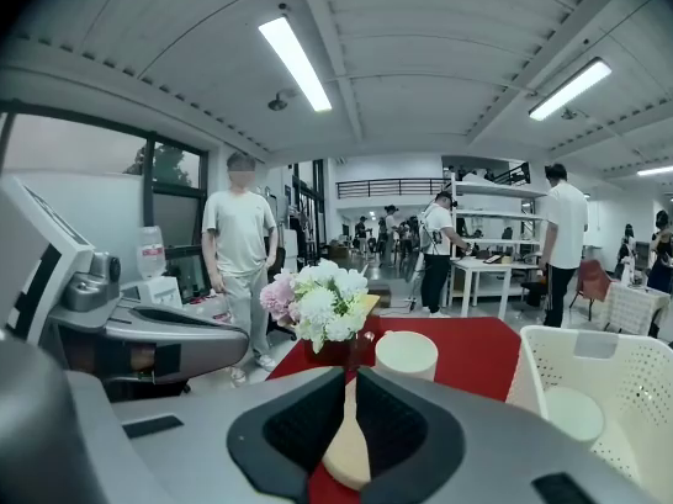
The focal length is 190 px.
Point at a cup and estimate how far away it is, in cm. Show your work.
Location: (406, 354)
Endpoints: (374, 352), (436, 357)
Apparent span = √((436 - 374)² + (357 - 352)²) = 62 px
Actual span ≈ 7.8 cm
Distance = focal length · actual span / apparent span = 190 · 7.8 / 62 = 23.9 cm
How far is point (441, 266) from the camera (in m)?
2.150
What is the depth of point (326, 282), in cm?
31.8
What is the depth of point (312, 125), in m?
2.416
